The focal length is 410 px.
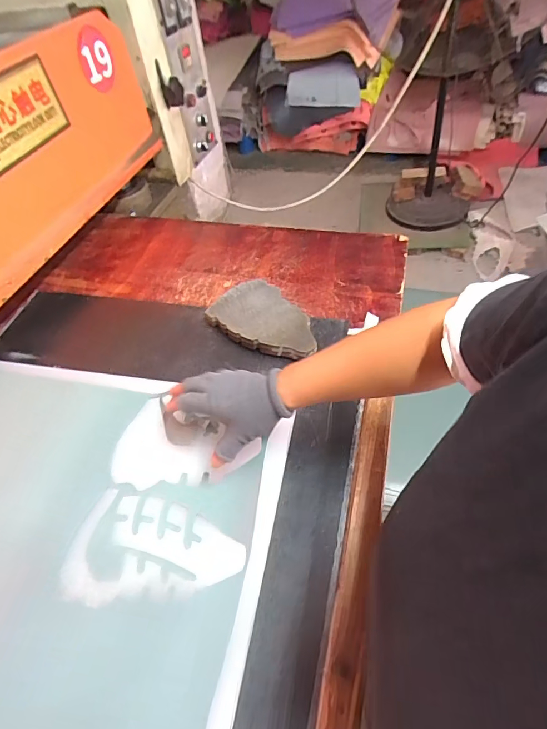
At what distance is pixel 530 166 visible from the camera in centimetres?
214.9

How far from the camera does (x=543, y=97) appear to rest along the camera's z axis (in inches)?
83.22

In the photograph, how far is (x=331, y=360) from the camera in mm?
425

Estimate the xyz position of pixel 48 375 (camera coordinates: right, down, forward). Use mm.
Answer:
(-325, 16, 596)

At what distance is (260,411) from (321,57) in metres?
2.446

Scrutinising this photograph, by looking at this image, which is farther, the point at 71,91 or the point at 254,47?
the point at 254,47

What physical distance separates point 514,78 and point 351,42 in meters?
0.820

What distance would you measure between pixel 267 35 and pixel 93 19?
1.819 m

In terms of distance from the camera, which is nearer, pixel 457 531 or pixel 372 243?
pixel 457 531

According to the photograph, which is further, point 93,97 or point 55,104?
point 93,97

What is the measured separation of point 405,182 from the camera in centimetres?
210.2

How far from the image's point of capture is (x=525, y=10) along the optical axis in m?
2.021

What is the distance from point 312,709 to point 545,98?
2759 millimetres

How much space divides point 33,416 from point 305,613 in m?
0.441

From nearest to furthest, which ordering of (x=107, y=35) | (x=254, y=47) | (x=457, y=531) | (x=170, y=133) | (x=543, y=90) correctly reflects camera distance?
(x=457, y=531) < (x=107, y=35) < (x=170, y=133) < (x=543, y=90) < (x=254, y=47)

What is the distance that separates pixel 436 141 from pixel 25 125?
2.250 meters

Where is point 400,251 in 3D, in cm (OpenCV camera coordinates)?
(23.2, -20.6, 75.5)

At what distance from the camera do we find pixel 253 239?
827 millimetres

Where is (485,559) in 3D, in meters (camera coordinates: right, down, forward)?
(0.098, 0.090, 0.192)

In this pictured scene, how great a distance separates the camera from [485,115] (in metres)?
2.206

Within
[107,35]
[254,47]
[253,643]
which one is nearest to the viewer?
[253,643]

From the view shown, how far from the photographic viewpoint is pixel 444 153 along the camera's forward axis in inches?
85.52

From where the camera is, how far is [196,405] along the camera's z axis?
0.460 metres
